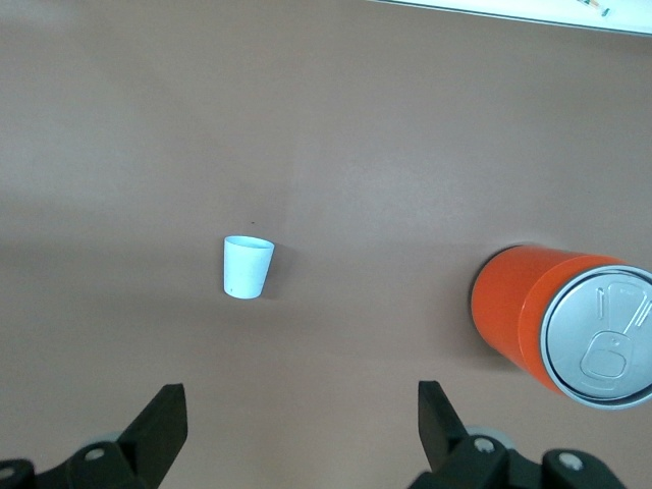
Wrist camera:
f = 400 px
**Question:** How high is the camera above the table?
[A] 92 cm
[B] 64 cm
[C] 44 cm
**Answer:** B

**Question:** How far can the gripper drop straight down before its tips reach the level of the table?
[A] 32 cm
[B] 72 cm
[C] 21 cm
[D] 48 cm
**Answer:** D

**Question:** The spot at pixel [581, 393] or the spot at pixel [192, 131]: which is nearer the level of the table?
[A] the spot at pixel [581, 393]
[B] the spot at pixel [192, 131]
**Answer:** B

